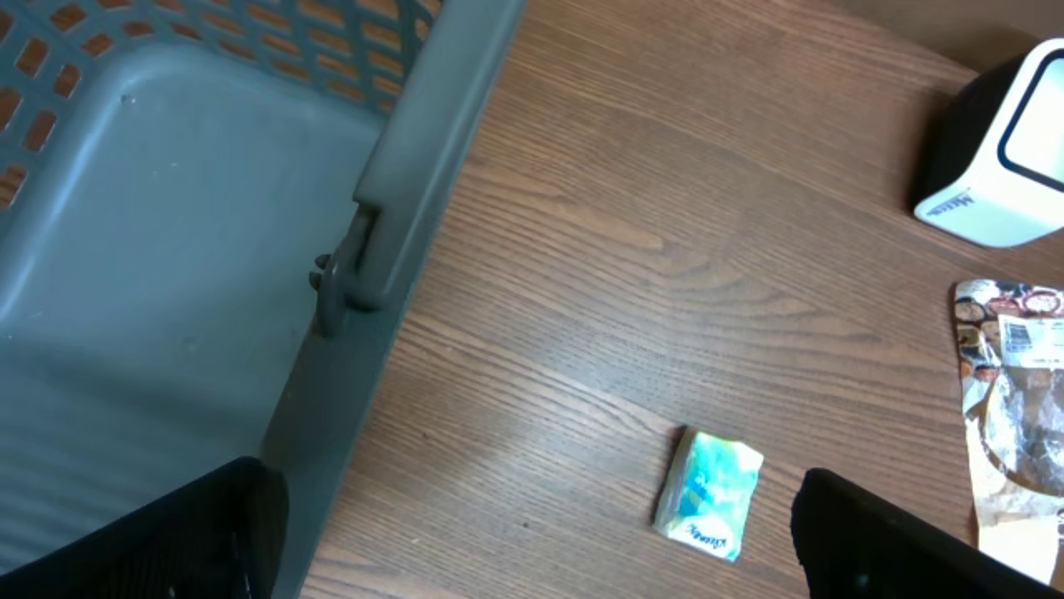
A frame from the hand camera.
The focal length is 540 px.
Q: What width must the gripper clear to close on the green packet at (x=704, y=504)? Measure in meters. Answer in JSON.
A: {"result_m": 0.053}
Q: Between the grey basket at (x=205, y=115) and the green packet at (x=704, y=504), how far is it? Measure in meters. Answer in JSON.
A: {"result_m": 0.433}
